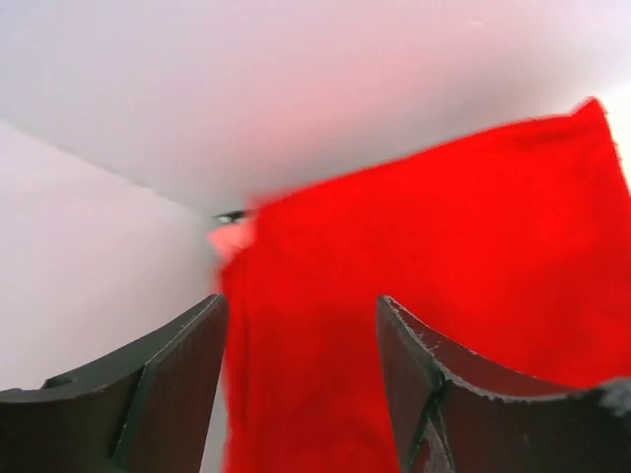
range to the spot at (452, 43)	17.4 cm
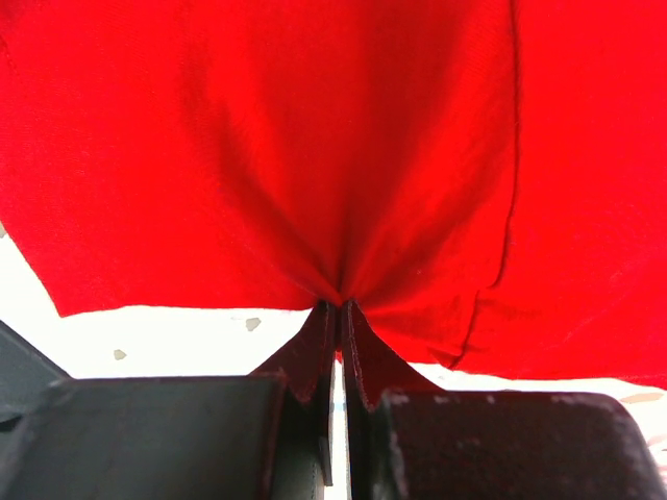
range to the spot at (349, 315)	12.1 cm
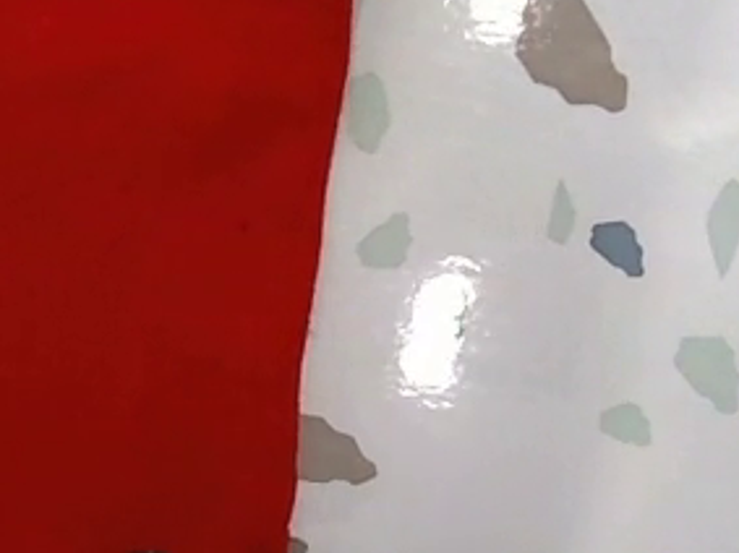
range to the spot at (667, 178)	16.7 cm
